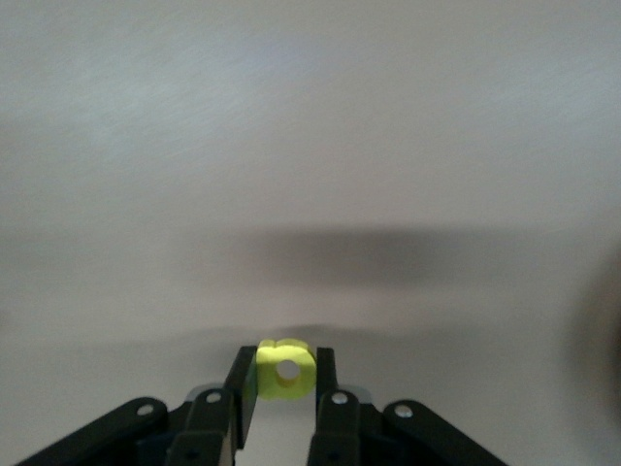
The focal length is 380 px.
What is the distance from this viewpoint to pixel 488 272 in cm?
20.5

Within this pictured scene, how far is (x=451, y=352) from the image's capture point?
0.695 ft

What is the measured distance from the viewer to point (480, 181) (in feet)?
0.646

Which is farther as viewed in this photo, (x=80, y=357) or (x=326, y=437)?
(x=80, y=357)

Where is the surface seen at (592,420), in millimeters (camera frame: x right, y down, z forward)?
(165, 110, 220)

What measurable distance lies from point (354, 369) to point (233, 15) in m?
0.193

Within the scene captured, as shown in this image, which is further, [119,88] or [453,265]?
[453,265]

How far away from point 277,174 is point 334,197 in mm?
32

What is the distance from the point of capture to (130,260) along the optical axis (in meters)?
0.193

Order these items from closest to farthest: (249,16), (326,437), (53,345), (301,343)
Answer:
(326,437), (301,343), (249,16), (53,345)

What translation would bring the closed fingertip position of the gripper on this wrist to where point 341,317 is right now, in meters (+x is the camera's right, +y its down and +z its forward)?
(0.026, -0.014, 0.041)

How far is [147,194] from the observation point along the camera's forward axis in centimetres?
18.8

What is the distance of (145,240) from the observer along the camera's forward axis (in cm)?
19.2

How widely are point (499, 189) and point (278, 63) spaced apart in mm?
131

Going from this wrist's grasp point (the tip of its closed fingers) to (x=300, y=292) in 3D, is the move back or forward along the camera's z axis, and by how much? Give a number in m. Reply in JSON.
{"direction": "forward", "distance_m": 0.037}

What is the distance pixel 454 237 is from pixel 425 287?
0.031 metres

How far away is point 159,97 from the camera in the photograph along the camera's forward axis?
0.181 m

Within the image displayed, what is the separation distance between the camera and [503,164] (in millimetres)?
196

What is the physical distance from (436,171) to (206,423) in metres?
0.156

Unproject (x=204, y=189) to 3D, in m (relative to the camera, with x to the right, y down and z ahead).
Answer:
(-0.055, -0.023, 0.189)

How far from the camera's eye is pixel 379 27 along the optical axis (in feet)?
0.597

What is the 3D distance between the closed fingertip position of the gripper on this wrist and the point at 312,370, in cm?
1.6

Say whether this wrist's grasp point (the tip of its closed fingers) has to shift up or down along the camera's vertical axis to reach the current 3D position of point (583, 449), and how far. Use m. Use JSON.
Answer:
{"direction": "down", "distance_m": 0.070}

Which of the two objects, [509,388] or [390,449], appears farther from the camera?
[509,388]

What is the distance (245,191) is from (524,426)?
0.212 metres

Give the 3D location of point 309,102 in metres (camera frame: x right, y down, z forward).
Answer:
(-0.002, -0.065, 0.186)

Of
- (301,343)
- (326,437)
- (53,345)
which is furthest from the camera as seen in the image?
(53,345)
